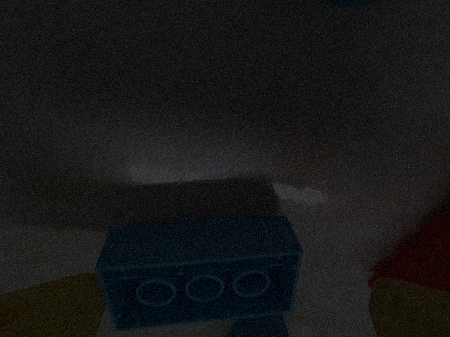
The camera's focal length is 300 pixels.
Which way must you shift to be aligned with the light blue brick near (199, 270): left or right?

Left.

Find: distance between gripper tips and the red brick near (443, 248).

3.5 inches.

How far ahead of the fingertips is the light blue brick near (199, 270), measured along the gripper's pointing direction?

0.2 inches.

